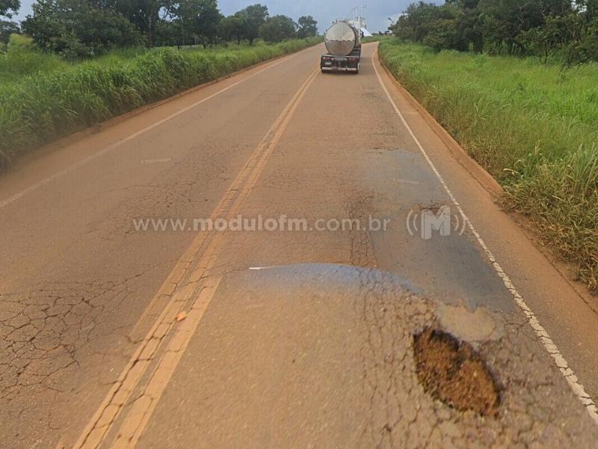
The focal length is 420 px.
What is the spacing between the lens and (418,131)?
10070mm

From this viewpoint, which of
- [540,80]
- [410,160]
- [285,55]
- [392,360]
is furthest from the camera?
[285,55]

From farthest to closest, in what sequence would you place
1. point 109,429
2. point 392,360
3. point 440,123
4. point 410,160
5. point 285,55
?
point 285,55
point 440,123
point 410,160
point 392,360
point 109,429

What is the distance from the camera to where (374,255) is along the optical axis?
4.31m

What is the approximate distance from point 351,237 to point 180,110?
9619 mm

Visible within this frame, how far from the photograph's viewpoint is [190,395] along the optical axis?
8.50 ft

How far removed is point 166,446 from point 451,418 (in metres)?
1.62

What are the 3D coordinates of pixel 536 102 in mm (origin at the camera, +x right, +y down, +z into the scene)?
(5645, -2889, 9914)

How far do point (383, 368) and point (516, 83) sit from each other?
44.6 ft

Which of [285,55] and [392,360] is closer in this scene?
[392,360]

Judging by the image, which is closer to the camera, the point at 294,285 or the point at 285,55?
the point at 294,285

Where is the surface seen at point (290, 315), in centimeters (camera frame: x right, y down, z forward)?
(-7, 72, 332)

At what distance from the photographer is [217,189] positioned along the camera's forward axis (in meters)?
6.06

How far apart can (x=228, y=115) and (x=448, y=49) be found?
95.2ft

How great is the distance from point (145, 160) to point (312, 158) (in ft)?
9.89

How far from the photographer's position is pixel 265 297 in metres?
3.55

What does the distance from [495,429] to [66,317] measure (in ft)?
10.4

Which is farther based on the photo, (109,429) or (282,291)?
(282,291)

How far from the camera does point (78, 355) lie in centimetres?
295

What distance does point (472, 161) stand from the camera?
7434 mm

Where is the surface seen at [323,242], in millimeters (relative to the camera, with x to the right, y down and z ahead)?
(268, 194, 4594)

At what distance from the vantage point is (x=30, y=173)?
22.7ft

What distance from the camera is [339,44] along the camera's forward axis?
24.2 meters
